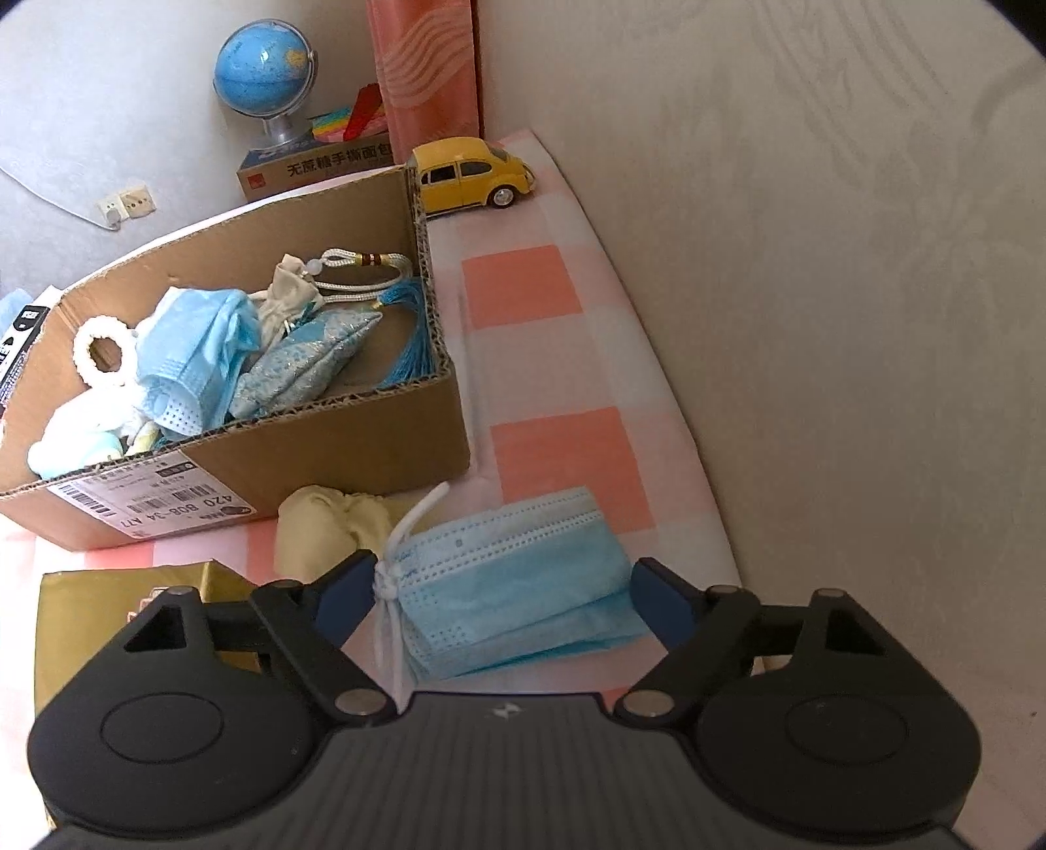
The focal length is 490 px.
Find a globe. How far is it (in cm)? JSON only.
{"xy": [267, 63], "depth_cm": 60.3}
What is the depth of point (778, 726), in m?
0.048
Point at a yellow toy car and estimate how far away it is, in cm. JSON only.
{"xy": [463, 169], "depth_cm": 26.9}
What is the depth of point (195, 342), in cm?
14.6
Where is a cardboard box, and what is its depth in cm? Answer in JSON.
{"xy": [361, 438], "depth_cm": 15.5}
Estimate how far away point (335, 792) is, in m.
0.041
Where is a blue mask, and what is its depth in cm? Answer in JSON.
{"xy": [524, 579], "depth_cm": 14.7}
